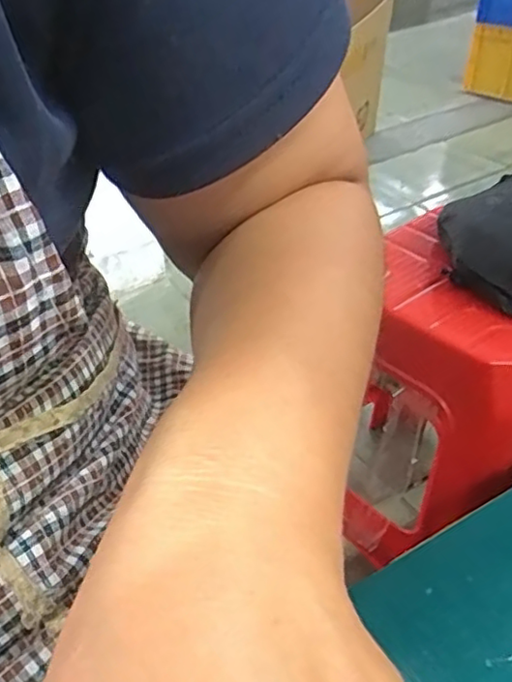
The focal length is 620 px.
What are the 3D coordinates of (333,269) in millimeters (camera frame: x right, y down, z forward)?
(25, -23, 228)

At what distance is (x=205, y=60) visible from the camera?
192mm

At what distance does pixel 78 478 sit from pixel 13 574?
0.164 feet

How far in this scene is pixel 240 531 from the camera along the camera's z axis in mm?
118

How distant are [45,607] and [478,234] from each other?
2.152ft

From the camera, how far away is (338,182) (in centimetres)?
26.5

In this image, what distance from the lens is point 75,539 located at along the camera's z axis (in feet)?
0.791

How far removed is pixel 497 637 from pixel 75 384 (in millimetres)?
184

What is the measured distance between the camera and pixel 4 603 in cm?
20.9

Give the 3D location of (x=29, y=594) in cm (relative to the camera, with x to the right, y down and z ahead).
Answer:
(-8.5, 9.5, 21.4)

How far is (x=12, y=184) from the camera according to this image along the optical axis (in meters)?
0.152

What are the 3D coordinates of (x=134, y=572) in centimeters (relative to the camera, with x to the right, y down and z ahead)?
(-2.3, 4.4, 11.0)

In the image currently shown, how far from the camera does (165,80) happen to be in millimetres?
190

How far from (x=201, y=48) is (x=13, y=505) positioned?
0.542 ft

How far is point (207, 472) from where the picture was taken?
0.411ft

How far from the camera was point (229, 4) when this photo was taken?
7.36 inches
